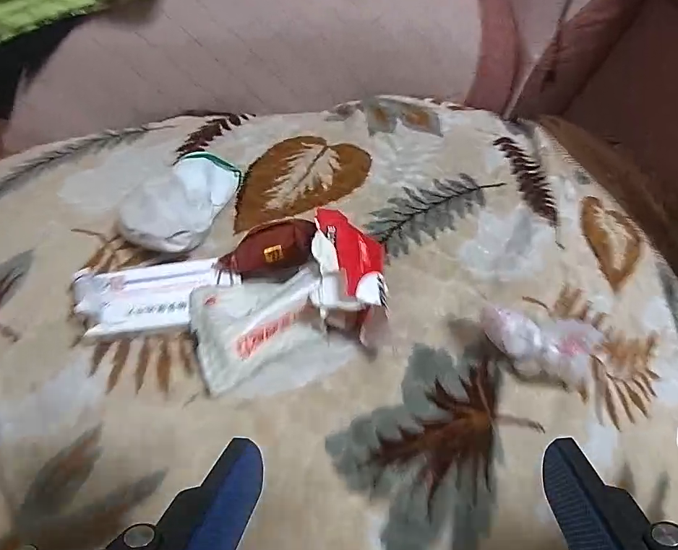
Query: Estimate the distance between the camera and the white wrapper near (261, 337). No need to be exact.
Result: 0.26 meters
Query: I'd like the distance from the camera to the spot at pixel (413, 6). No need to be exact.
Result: 0.51 meters
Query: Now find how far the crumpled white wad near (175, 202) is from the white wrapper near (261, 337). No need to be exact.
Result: 0.12 meters
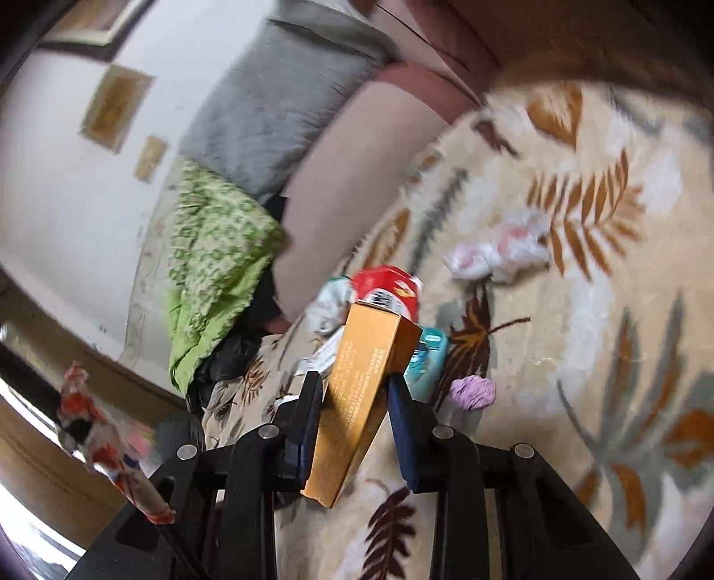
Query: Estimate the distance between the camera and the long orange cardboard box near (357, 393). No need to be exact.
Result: 0.11 meters
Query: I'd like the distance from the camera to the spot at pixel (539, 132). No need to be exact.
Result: 0.23 meters
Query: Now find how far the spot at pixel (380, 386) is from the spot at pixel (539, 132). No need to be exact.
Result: 0.35 meters
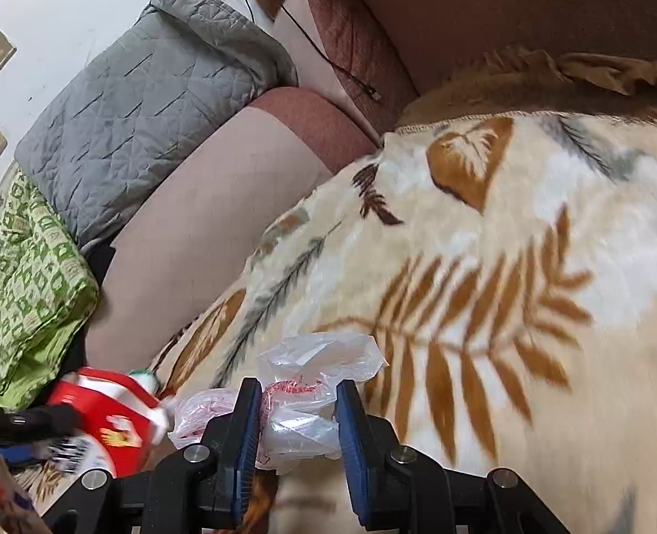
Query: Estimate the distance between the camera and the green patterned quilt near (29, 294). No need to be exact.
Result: 0.45 meters
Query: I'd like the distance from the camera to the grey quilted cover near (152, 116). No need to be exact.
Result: 0.56 meters
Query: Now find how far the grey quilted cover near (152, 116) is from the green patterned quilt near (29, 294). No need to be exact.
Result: 0.42 meters
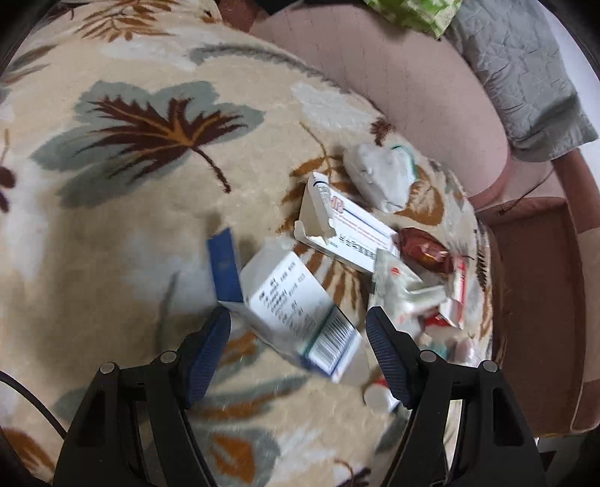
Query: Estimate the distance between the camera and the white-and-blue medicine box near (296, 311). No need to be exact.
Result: 0.11 meters
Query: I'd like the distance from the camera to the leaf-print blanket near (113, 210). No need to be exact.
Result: 0.10 meters
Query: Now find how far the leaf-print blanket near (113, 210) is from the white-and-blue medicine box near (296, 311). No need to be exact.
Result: 0.11 meters
